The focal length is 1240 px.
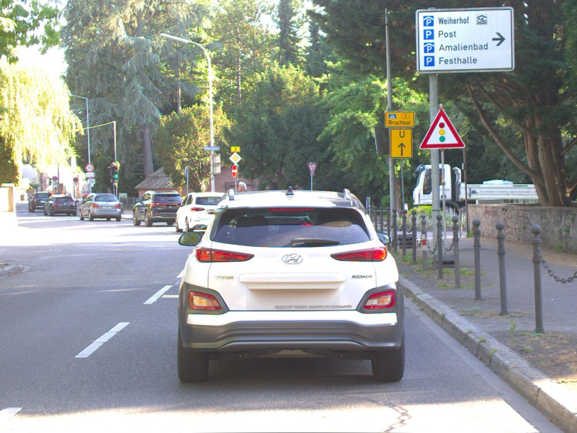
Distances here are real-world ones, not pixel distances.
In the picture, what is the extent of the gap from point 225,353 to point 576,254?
16.7 m

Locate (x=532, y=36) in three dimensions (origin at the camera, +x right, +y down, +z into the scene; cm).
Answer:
(566, -414, 2865)

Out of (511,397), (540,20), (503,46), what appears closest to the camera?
(511,397)

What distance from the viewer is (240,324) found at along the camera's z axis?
9.28 m

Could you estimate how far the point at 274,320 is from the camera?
926 cm

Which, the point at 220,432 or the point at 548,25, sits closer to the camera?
the point at 220,432

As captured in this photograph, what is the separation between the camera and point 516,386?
1005 centimetres

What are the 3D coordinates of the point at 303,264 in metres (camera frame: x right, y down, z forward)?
(0.11, 0.36, 9.32)

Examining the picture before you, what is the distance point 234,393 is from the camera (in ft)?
31.6

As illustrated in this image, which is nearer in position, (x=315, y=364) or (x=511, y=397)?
(x=511, y=397)

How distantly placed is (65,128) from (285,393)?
114 ft

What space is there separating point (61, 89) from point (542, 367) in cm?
3452

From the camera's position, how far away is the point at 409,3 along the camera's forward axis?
99.5ft

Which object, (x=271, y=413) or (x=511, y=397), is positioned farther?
(x=511, y=397)

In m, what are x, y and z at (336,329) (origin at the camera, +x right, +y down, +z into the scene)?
(0.36, 0.84, 9.26)

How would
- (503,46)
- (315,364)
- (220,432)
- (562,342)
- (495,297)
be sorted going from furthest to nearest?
(503,46) → (495,297) → (562,342) → (315,364) → (220,432)

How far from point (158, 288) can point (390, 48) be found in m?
17.0

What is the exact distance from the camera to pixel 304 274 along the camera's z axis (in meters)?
9.27

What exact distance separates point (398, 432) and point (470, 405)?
3.49ft

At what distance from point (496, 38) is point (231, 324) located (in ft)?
50.8

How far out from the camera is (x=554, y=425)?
834 cm

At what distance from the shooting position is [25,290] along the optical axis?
2079 cm

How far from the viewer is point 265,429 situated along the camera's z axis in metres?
8.16
